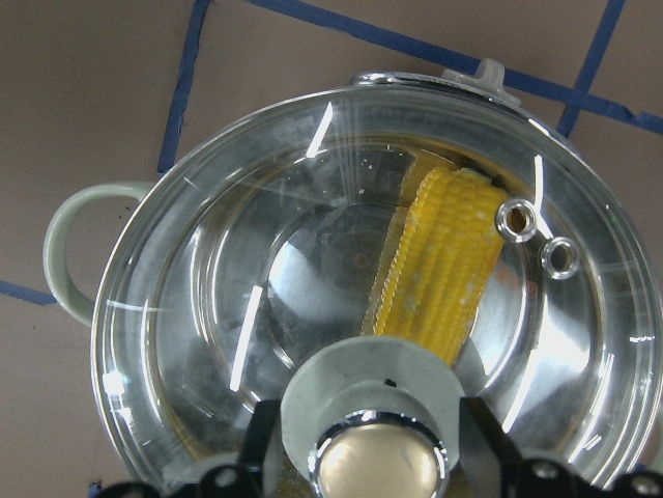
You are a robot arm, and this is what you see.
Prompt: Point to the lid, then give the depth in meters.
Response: (207, 311), 0.254 m

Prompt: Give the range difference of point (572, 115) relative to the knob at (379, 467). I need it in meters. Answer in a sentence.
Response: Point (572, 115) sits deeper in the scene than the knob at (379, 467), by 0.158 m.

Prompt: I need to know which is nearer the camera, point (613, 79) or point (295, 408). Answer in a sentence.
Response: Between point (295, 408) and point (613, 79), the nearer to the camera turns out to be point (295, 408).

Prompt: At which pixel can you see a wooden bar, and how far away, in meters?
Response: This image doesn't seem to have a wooden bar in it.

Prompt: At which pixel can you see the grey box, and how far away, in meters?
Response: I can't find the grey box in this picture.

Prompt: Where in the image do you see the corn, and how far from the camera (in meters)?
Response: (440, 269), 0.235 m

